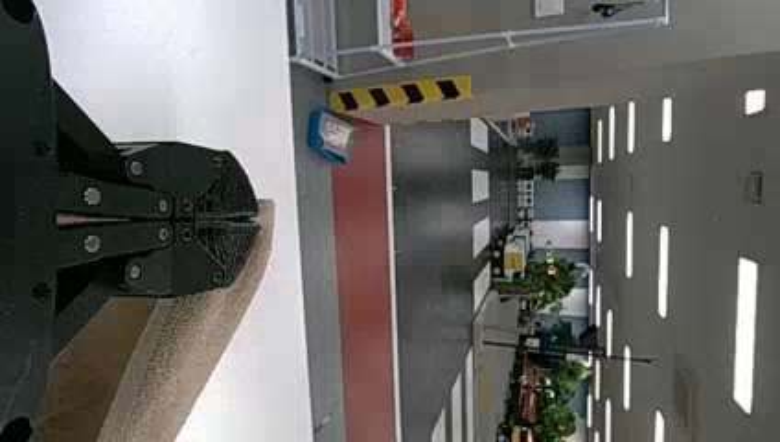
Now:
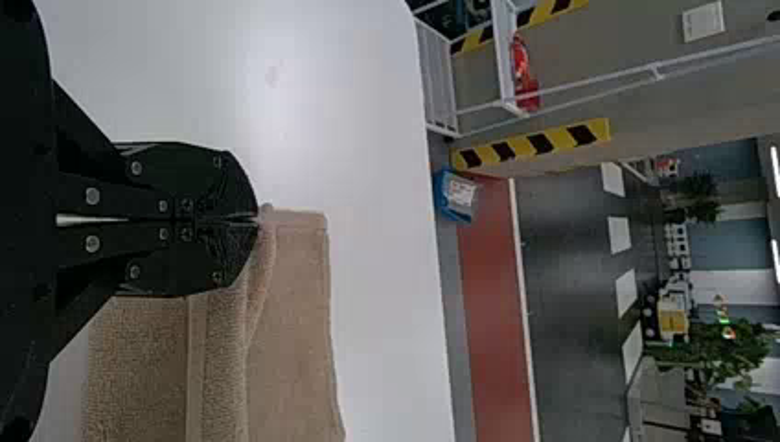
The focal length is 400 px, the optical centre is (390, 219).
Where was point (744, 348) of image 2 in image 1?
[560, 281]
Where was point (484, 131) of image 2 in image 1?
[362, 75]
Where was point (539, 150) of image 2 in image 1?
[411, 99]
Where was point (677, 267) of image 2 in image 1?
[524, 217]
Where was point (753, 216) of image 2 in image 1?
[581, 177]
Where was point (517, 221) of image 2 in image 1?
[390, 167]
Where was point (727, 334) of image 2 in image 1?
[551, 270]
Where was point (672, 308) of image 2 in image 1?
[515, 250]
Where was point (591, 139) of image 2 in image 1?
[456, 94]
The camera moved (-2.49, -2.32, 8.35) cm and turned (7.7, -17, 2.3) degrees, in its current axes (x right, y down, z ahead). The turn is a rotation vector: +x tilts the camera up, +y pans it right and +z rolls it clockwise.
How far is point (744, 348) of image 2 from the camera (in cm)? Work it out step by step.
In image 1: (560, 281)
Lens distortion: small
Without the rotation = (560, 281) rotated by (-7.7, 17, -2.3) degrees = (740, 346)
Shift in x = 740 - 744 = -4 px, too small to triangulate
Estimated depth: about 678.8 cm
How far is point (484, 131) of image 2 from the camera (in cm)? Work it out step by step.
In image 1: (362, 75)
Lens distortion: small
Without the rotation = (362, 75) rotated by (-7.7, 17, -2.3) degrees = (477, 130)
Shift in x = 477 - 484 = -7 px, too small to triangulate
Estimated depth: about 206.9 cm
